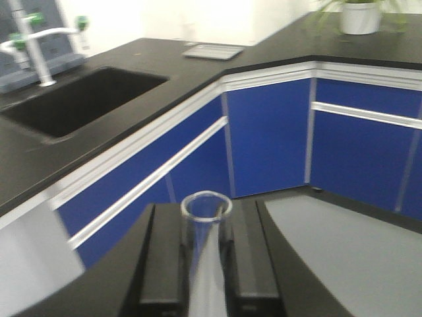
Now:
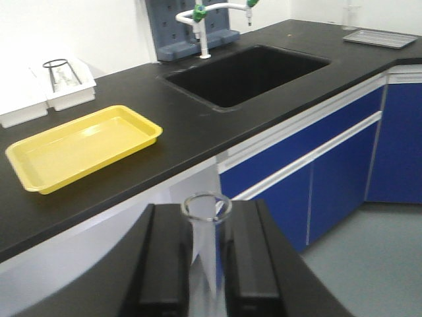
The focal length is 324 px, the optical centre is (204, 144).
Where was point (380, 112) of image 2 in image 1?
[226, 117]
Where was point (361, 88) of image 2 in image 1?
[199, 98]
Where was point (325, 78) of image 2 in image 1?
[162, 94]
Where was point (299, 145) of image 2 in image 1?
[148, 162]
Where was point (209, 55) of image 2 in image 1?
[53, 82]
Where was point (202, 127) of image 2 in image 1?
[27, 164]
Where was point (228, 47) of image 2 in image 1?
[75, 71]
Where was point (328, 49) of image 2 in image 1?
[169, 66]
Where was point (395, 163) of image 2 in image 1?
[249, 159]
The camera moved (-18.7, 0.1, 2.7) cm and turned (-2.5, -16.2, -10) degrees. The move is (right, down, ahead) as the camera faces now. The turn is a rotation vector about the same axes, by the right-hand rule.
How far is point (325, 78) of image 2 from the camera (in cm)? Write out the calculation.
Same point in image 1: (162, 94)
Lens distortion: small
With the camera's turn undone = (162, 94) rotated by (2.5, 16.2, 10) degrees = (265, 80)
Shift in x = 265 - 325 = -60 px
Pixels from centre = 265 - 204 = 61 px
Depth = (focal length × move right - pixels from centre × move ahead) / shift = (324 × (-18.7) - 61 × 2.7) / (-60) = (-6058.8 - 164.7) / (-60) = -6223.5 / (-60) = 103.7 cm
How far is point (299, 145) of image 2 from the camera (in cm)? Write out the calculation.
Same point in image 1: (148, 162)
Lens distortion: small
With the camera's turn undone = (148, 162) rotated by (2.5, 16.2, 10) degrees = (239, 146)
Shift in x = 239 - 299 = -60 px
Pixels from centre = 239 - 204 = 35 px
Depth = (focal length × move right - pixels from centre × move ahead) / shift = (324 × (-18.7) - 35 × 2.7) / (-60) = (-6058.8 - 94.5) / (-60) = -6153.3 / (-60) = 102.6 cm
